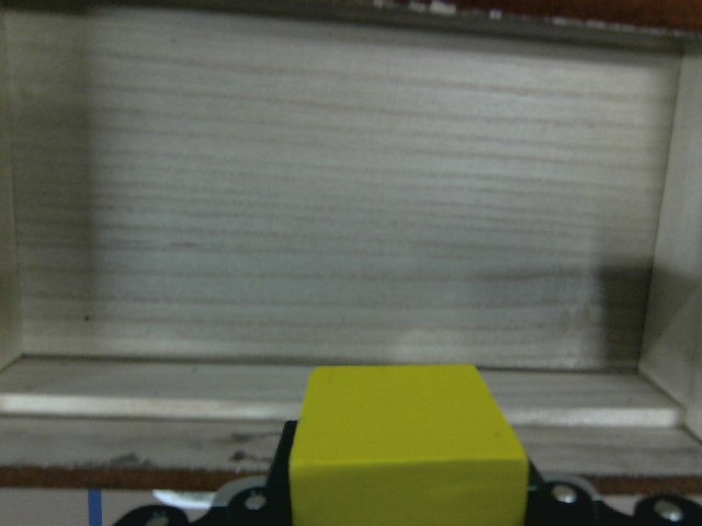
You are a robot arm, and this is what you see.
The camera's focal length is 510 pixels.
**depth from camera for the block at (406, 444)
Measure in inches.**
~4.6 in

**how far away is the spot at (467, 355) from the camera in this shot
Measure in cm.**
~24.5 cm

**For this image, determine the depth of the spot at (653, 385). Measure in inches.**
~9.5 in

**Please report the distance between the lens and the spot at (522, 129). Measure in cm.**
~22.9 cm

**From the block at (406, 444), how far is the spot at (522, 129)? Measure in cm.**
~16.4 cm

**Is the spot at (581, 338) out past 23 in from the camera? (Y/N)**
N

